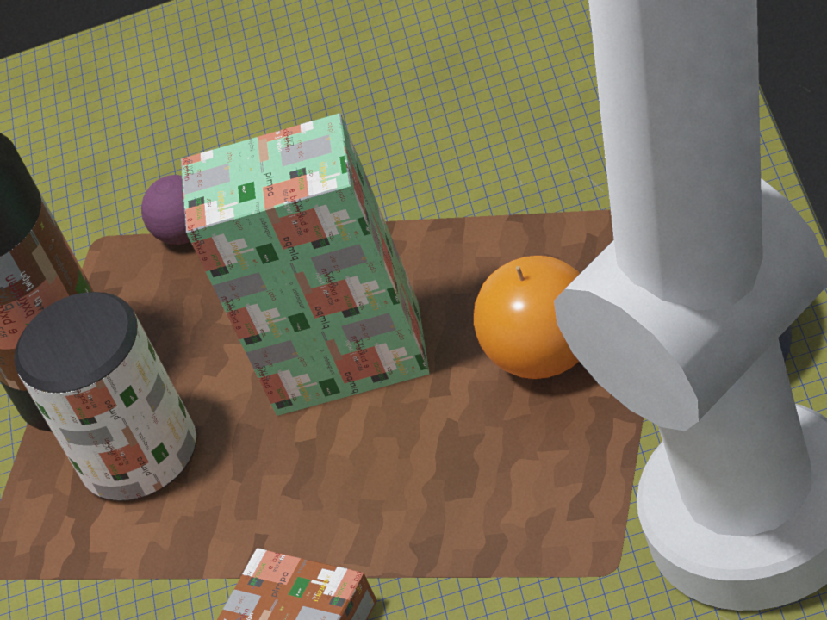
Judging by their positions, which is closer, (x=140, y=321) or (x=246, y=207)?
(x=246, y=207)

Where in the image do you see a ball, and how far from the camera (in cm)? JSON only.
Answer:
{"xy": [165, 210], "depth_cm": 160.7}

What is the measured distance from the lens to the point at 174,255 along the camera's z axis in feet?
5.362

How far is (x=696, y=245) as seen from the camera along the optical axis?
1.147m

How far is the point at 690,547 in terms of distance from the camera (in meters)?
1.330

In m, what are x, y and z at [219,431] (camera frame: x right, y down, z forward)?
(-0.115, 0.072, 1.523)

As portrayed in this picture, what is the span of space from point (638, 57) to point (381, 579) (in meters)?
0.462

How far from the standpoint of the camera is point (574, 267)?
1.532m

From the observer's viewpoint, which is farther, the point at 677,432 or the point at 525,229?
the point at 525,229

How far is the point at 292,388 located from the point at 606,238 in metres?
0.211

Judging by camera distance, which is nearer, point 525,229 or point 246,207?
point 246,207

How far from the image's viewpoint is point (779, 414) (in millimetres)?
1275

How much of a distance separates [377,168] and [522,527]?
0.318 m

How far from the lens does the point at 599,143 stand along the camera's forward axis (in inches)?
62.87

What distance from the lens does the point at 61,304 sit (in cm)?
146.9

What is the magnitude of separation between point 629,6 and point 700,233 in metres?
0.154

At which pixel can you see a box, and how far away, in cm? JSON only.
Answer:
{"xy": [304, 264], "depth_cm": 143.0}

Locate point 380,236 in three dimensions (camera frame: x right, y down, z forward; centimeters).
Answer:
(-1.9, -4.2, 145.6)

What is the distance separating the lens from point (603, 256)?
1.219 metres
